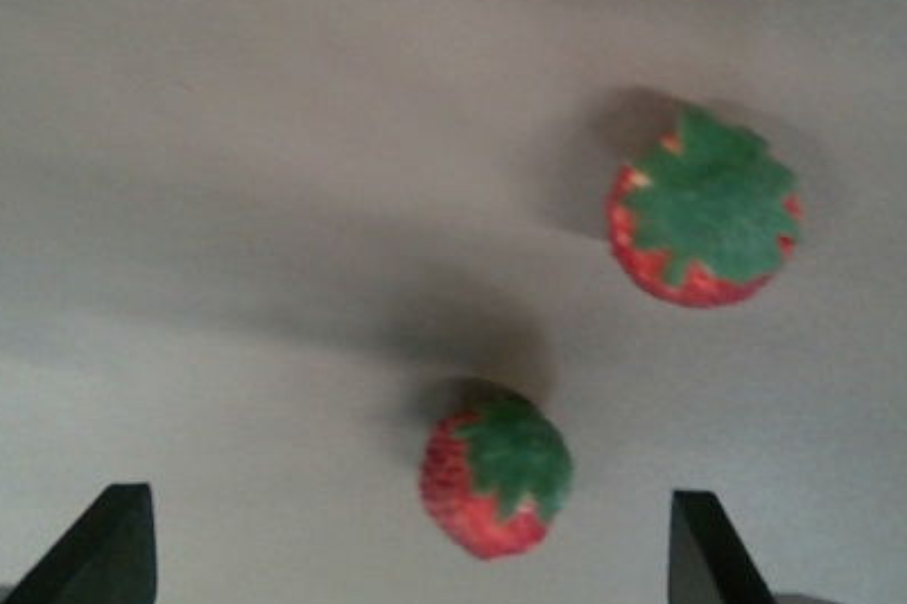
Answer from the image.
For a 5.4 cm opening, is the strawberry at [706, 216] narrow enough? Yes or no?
yes
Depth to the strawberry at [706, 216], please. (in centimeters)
13.8 cm
